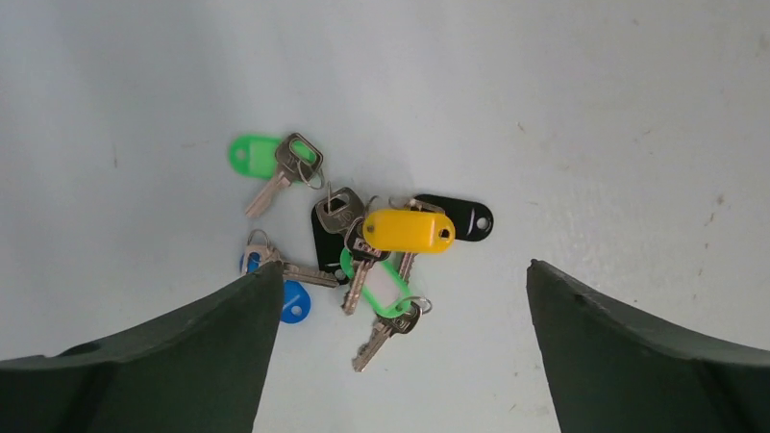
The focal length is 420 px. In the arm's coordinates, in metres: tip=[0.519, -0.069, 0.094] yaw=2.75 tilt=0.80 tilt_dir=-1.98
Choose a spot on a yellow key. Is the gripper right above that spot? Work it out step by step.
Yellow key: at (414, 232)
Spot straight below the gripper: (406, 246)
Error right in the image ~ 0.005 m
Error up in the image ~ 0.007 m
Image right, in the arm's axes = (cos(yaw), sin(yaw)) = (cos(2.75), sin(2.75)) = (-0.924, 0.382)
Image up, in the arm's axes = (-sin(yaw), cos(yaw)) = (-0.382, -0.924)
Move = error right * image right + error up * image up = 0.005 * (-0.924, 0.382) + 0.007 * (-0.382, -0.924) = (-0.007, -0.005) m
New position = tip + move = (0.519, -0.069) + (-0.007, -0.005) = (0.512, -0.074) m
Distance to move = sqrt((-0.007)**2 + (-0.005)**2) = 0.009 m
Lined up (within 0.02 m)? 0.009 < 0.02, so yes
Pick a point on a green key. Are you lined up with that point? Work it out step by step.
Green key: at (253, 146)
Spot straight below the gripper: (406, 246)
Error right in the image ~ -0.080 m
Error up in the image ~ 0.053 m
Image right, in the arm's axes = (cos(yaw), sin(yaw)) = (cos(2.75), sin(2.75)) = (-0.924, 0.382)
Image up, in the arm's axes = (-sin(yaw), cos(yaw)) = (-0.382, -0.924)
Move = error right * image right + error up * image up = -0.080 * (-0.924, 0.382) + 0.053 * (-0.382, -0.924) = (0.054, -0.080) m
New position = tip + move = (0.519, -0.069) + (0.054, -0.080) = (0.573, -0.149) m
Distance to move = sqrt(0.054**2 + (-0.080)**2) = 0.097 m
Lined up (within 0.02 m)? 0.097 >= 0.02, so no
